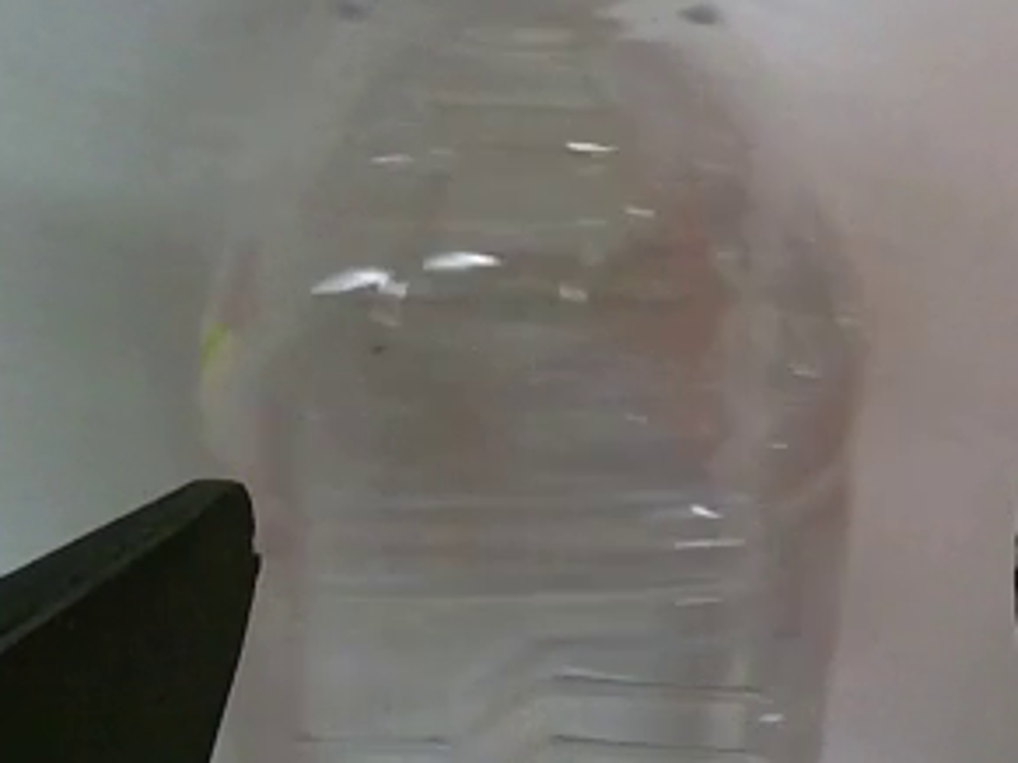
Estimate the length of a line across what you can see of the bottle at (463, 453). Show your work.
True size ≈ 10.8 cm
Edges: (225, 453), (848, 453)
Size in pixels = 848 − 225 = 623 px
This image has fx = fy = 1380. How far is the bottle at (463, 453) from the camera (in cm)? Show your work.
Depth = focal length × true size / size in pixels = 1380 × 10.8 / 623 = 23.9 cm
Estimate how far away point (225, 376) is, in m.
0.226
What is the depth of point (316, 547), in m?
0.243
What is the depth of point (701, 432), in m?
0.242
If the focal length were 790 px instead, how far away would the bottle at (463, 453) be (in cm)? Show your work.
Depth = focal length × true size / size in pixels = 790 × 10.8 / 623 = 13.7 cm
